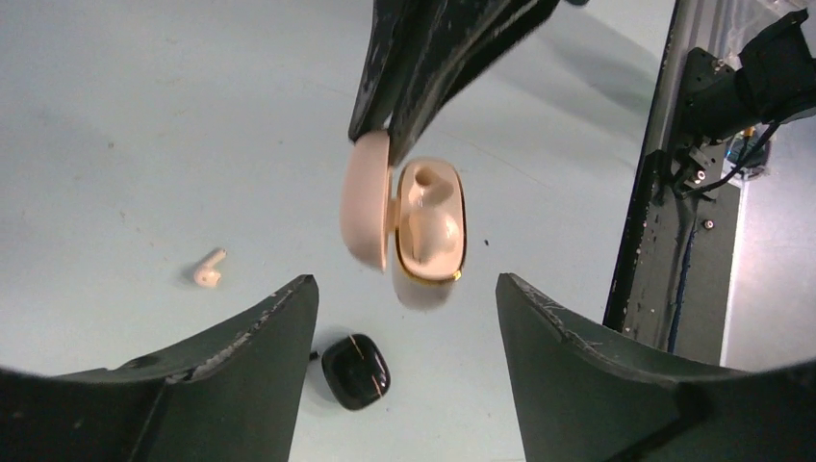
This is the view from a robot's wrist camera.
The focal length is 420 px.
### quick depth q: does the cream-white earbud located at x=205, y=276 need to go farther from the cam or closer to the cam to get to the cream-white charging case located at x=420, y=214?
closer

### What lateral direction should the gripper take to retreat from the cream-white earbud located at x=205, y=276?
right

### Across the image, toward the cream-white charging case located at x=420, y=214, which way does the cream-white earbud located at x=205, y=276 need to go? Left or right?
right

